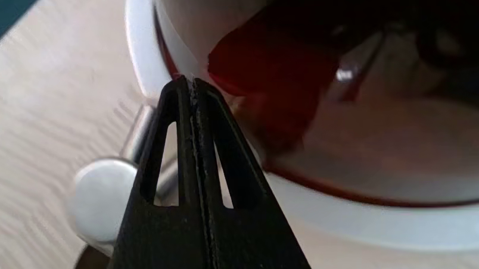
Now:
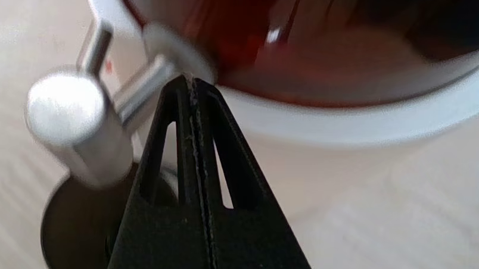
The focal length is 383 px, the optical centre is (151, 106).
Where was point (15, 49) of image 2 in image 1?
[53, 78]
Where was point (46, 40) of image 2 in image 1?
[83, 71]
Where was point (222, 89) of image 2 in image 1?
[276, 174]
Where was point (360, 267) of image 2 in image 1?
out of view
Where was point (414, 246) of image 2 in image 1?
out of view
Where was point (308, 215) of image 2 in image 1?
out of view
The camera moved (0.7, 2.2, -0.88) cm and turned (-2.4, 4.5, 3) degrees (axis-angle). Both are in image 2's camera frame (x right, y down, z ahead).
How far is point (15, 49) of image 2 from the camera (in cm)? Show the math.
Same point in image 1: (53, 78)
Lens distortion: small
With the camera's turn undone = (53, 78) rotated by (2.4, -4.5, -3) degrees = (18, 67)
Parallax in y = 67 − 49 = 18 px
Pixels from centre = 67 − 106 = -39 px
Depth = (focal length × move down − pixels from centre × move ahead) ÷ parallax = (383 × 2.2 − (-39) × (-0.88)) ÷ 18 = (842.6 − 34.32) ÷ 18 = 808.28 ÷ 18 = 44.9 cm
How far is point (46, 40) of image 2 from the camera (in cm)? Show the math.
Same point in image 1: (83, 71)
Lens distortion: small
With the camera's turn undone = (83, 71) rotated by (2.4, -4.5, -3) degrees = (49, 58)
Parallax in y = 58 − 40 = 18 px
Pixels from centre = 58 − 106 = -48 px
Depth = (focal length × move down − pixels from centre × move ahead) ÷ parallax = (383 × 2.2 − (-48) × (-0.88)) ÷ 18 = (842.6 − 42.24) ÷ 18 = 800.36 ÷ 18 = 44.5 cm
